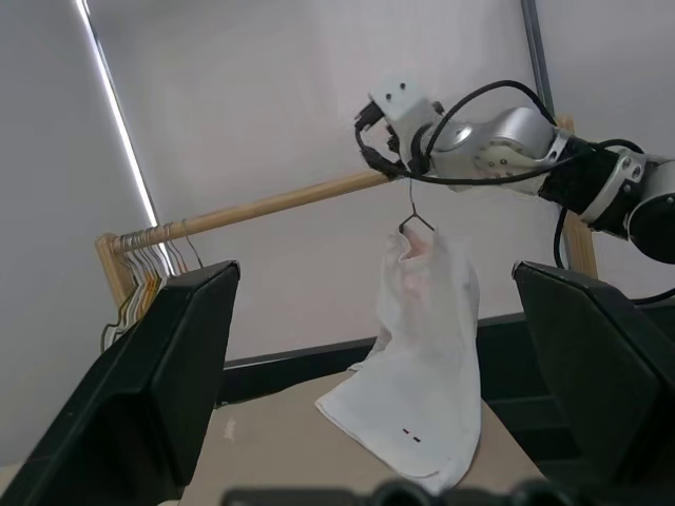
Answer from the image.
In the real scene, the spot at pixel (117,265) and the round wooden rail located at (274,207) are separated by 29.7 centimetres, point to point.
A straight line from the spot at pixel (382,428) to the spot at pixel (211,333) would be 51.1 centimetres long.
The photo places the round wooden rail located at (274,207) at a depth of 72.2 centimetres.
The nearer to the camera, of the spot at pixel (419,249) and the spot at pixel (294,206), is the spot at pixel (419,249).
